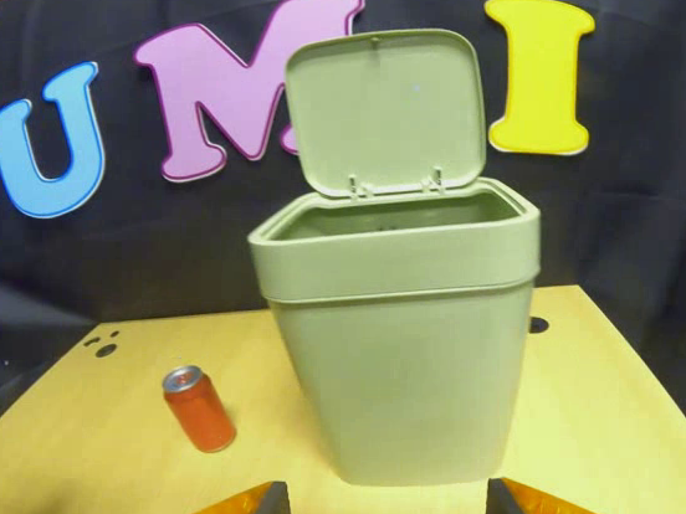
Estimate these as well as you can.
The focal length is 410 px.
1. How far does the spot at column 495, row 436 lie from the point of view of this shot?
11.8 inches.
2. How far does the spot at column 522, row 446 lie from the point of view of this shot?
13.9 inches.
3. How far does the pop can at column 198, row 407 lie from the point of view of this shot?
16.0 inches.
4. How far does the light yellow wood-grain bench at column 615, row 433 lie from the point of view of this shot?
12.9 inches.
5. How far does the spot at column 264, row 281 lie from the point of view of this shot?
10.5 inches.
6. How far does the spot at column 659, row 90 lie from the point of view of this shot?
16.7 inches.
